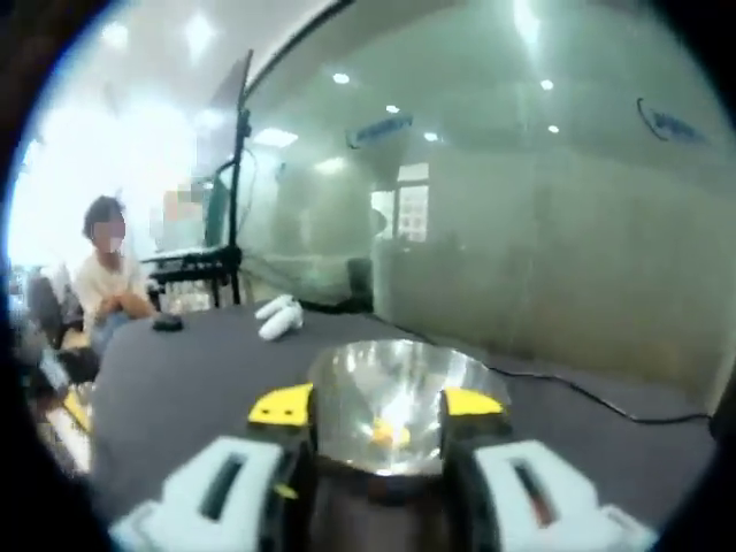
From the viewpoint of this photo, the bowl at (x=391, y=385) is 248 mm away.
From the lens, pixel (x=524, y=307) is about 431 mm away.
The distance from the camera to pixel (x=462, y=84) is 422 mm.
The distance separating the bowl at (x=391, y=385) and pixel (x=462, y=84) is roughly 647 mm.
